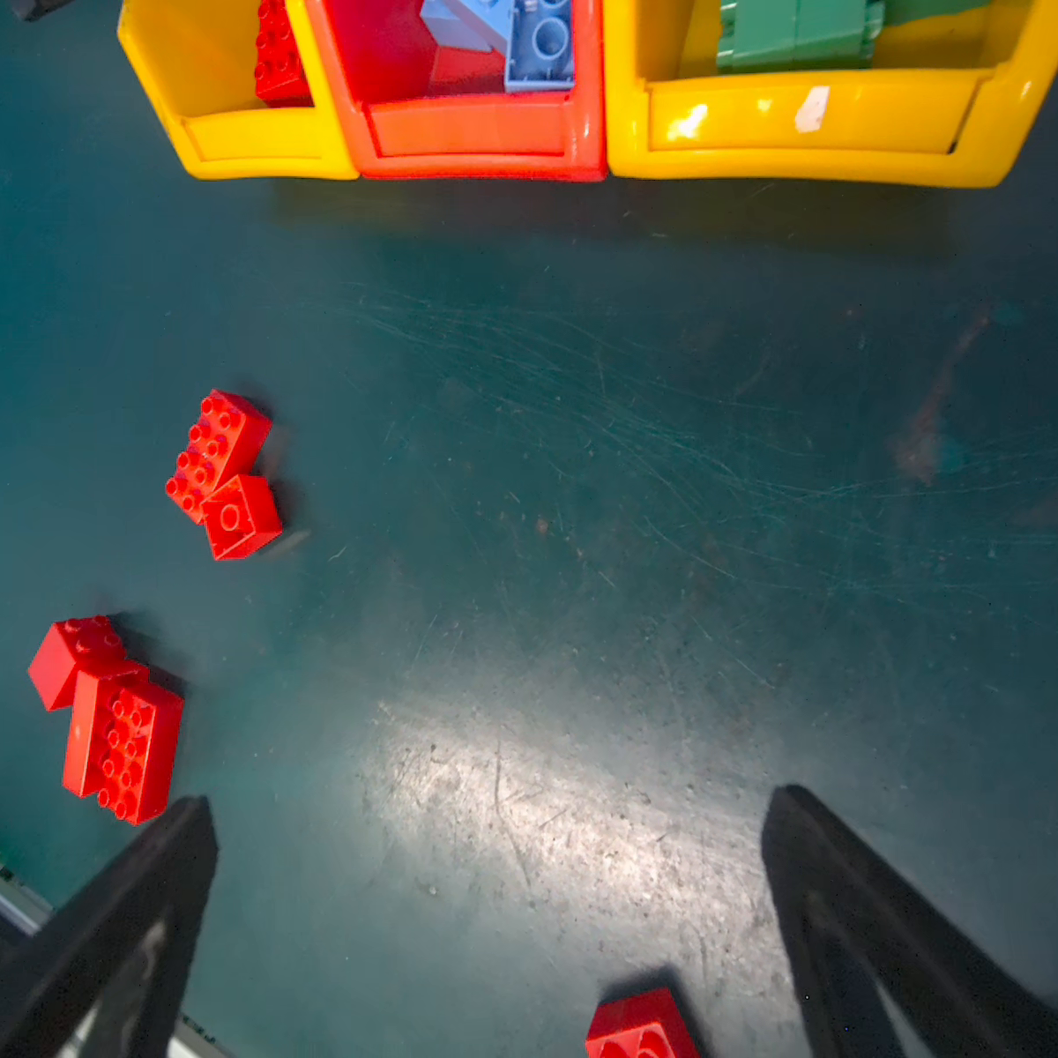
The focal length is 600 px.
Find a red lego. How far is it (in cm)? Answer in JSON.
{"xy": [226, 438], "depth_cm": 31.9}
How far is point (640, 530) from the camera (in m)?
0.238
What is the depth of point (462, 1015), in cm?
25.8
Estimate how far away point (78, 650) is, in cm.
34.9
